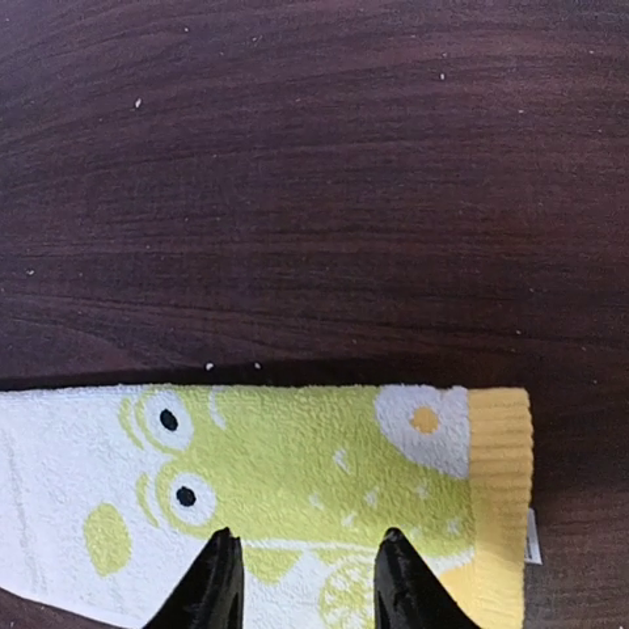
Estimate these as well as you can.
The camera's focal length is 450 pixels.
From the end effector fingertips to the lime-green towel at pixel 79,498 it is 15 cm.
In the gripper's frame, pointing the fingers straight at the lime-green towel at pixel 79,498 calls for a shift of 11 cm to the left and 7 cm down.
